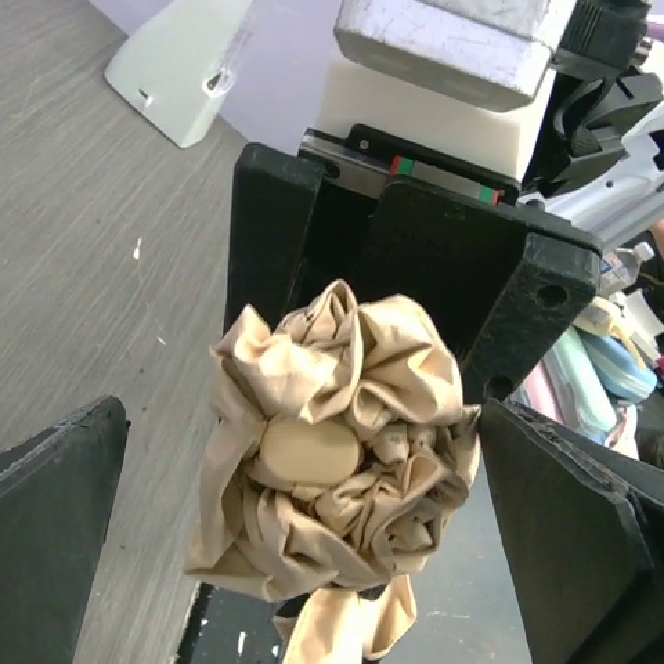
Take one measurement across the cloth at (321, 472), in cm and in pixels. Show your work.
True size ≈ 7.6 cm
Edge pixels: (276, 600), (383, 299)
Apparent size = sqrt((383 - 276)^2 + (600 - 299)^2) = 319 px
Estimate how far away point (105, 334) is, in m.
0.436
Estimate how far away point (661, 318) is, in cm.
137.5
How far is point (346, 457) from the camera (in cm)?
13.1
